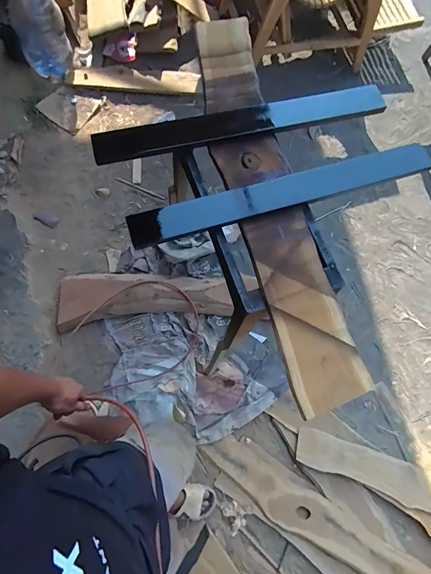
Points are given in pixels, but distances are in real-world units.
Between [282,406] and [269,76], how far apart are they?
5.919 feet

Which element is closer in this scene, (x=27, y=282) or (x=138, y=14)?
(x=27, y=282)

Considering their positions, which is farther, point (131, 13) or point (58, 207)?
point (131, 13)

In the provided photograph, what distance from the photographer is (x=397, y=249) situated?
158.6 cm

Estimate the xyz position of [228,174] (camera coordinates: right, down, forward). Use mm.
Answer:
(33, -275, 812)

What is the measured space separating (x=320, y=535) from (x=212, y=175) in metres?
1.588

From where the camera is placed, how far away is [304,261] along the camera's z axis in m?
0.744

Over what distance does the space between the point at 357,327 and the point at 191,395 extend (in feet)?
2.497

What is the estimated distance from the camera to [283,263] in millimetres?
743

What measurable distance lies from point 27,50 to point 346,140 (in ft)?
5.499

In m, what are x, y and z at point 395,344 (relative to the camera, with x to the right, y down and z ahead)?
(0.788, 0.253, 1.451)

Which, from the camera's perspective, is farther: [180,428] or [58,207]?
[58,207]

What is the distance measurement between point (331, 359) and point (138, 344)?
90.9 centimetres

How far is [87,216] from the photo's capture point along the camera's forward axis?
1.526 metres

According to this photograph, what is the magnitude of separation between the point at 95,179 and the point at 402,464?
178.1cm

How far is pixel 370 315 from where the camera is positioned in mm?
1438

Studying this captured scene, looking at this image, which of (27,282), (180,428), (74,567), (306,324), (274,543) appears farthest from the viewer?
(27,282)

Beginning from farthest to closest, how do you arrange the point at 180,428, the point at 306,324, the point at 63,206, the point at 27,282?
the point at 63,206, the point at 27,282, the point at 180,428, the point at 306,324

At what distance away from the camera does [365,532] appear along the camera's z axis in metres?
1.200

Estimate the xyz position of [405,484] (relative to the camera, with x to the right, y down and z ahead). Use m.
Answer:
(0.700, 0.730, 1.222)

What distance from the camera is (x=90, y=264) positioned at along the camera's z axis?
4.830ft

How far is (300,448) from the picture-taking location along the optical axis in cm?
126.7

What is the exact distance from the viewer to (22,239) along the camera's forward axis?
4.572 ft
